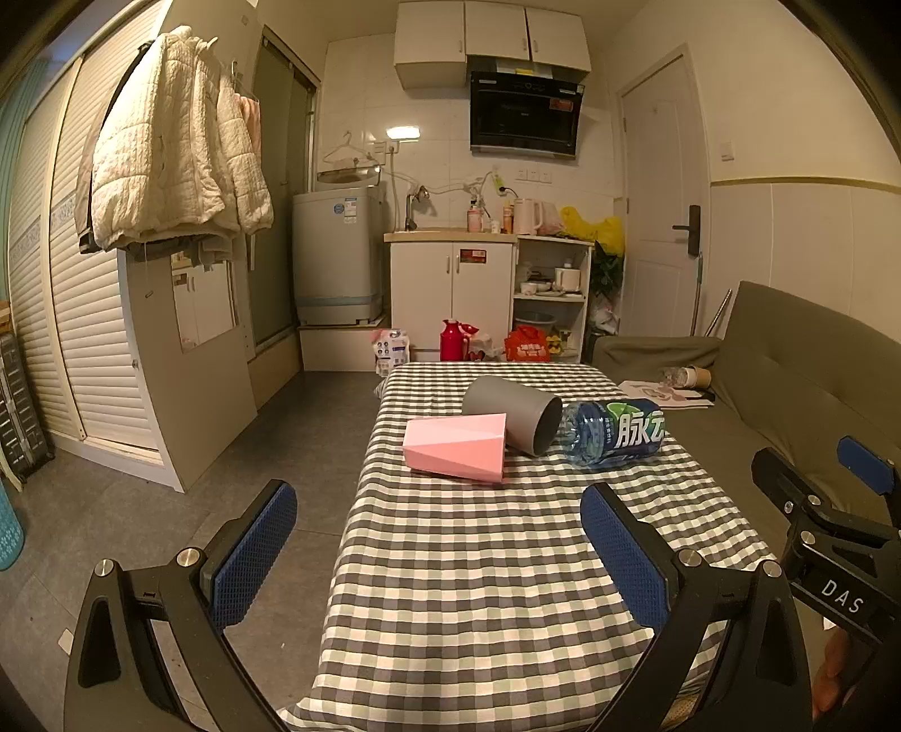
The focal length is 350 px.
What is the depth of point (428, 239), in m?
1.834
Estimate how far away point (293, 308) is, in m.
1.949
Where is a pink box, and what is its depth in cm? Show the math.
Pixel: (449, 446)
Opposite edges: (403, 443), (504, 448)
Span in the image = √((504 - 403)² + (448 - 443)²) = 101 px
Physical span ≈ 9.4 cm
Distance from the camera = focal length × physical span / span in the image = 350 × 9.4 / 101 = 32.6 cm
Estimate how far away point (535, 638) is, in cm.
17.4
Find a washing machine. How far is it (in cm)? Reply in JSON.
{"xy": [339, 224], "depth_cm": 170.7}
